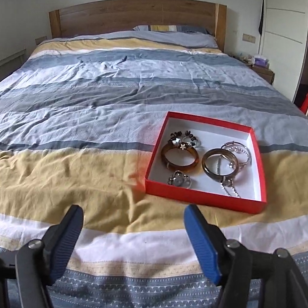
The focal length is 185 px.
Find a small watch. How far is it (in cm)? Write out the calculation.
Location: (179, 180)
Endpoints: (170, 176), (191, 183)
Size in the image = sqrt((191 - 170)**2 + (183 - 176)**2) = 22 px
Real size ~ 3.8 cm
Depth = focal length * real size / size in the image = 185 * 3.8 / 22 = 32.0 cm
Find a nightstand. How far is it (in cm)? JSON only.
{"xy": [261, 68], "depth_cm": 134.1}
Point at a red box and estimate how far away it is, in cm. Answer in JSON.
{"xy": [202, 195], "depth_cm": 25.9}
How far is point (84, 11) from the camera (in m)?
1.42
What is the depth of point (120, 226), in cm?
26.3
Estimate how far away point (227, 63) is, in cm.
96.4
